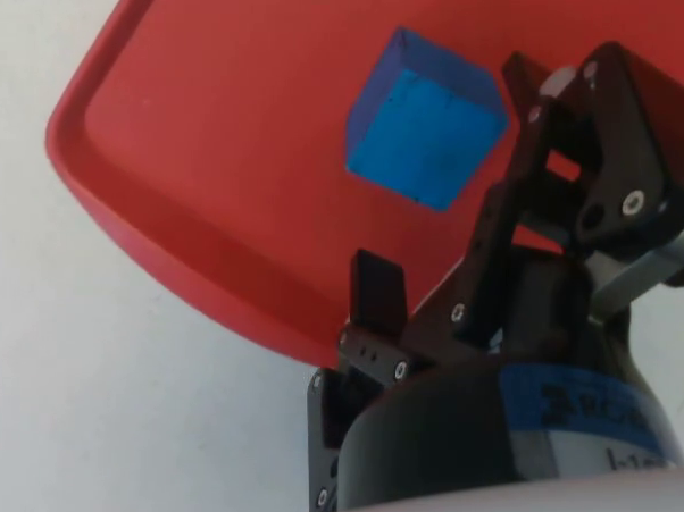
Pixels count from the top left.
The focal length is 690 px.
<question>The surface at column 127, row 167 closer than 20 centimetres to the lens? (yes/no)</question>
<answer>No</answer>
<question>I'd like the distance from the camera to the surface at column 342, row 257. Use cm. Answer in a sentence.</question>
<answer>That's 37.8 centimetres.</answer>
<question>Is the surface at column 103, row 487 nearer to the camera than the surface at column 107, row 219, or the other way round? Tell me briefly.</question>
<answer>Closer: the surface at column 107, row 219</answer>
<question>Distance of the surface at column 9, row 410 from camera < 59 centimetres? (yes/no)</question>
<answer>Yes</answer>
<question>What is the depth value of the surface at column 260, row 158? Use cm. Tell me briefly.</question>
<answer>Somewhere near 34.2 centimetres.</answer>
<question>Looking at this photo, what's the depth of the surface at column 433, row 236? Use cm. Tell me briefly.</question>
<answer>About 36.9 centimetres.</answer>
